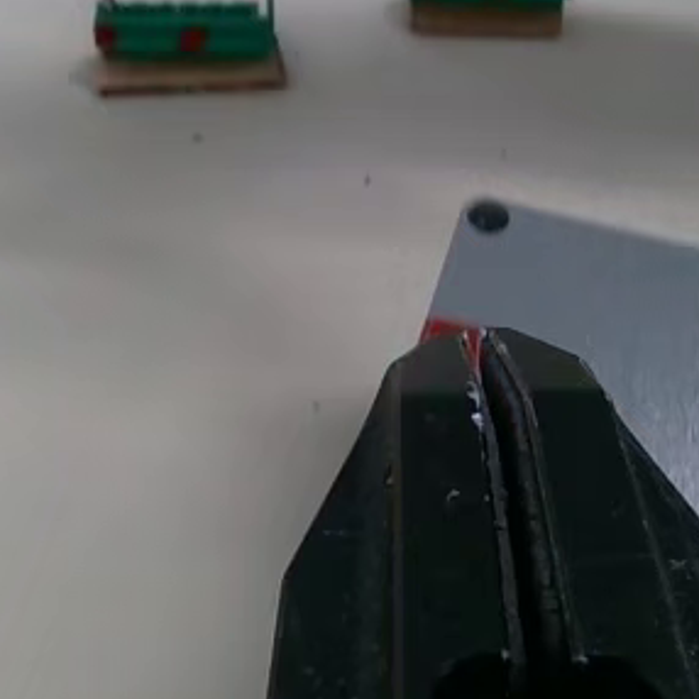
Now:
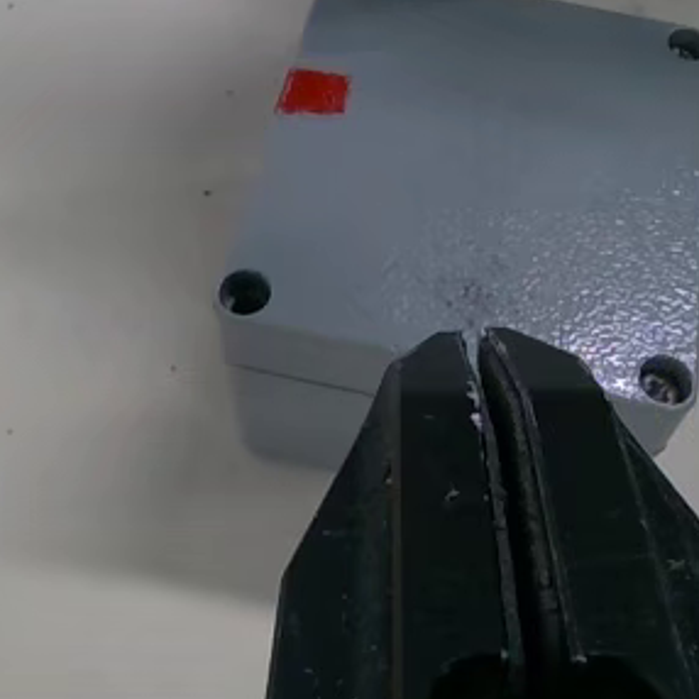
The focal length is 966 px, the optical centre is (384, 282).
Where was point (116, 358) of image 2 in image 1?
[219, 586]
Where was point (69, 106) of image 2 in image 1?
[184, 302]
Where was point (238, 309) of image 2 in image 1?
hidden
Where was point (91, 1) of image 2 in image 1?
[211, 192]
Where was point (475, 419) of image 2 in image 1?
on the gripper
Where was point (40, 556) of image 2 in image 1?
out of view
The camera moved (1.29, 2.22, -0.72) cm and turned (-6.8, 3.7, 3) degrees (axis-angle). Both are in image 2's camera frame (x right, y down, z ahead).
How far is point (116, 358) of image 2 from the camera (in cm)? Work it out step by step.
Match in image 1: (219, 586)
Lens distortion: small
Without the rotation = (219, 586) rotated by (6.8, -3.7, -3) degrees = (173, 477)
Shift in y = 477 - 358 = 119 px
Pixels from centre = 477 - 282 = 195 px
Depth = (focal length × move down - pixels from centre × move ahead) / shift = (966 × 2.22 - 195 × (-0.72)) / 119 = (2144.52 - (-140.4)) / 119 = 2284.92 / 119 = 19.2 cm
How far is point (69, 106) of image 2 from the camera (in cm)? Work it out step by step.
Match in image 1: (184, 302)
Lens distortion: small
Without the rotation = (184, 302) rotated by (6.8, -3.7, -3) degrees = (115, 199)
Shift in y = 199 - 106 = 93 px
Pixels from centre = 199 - 282 = -83 px
Depth = (focal length × move down - pixels from centre × move ahead) / shift = (966 × 2.22 - (-83) × (-0.72)) / 93 = (2144.52 - 59.76) / 93 = 2084.76 / 93 = 22.4 cm
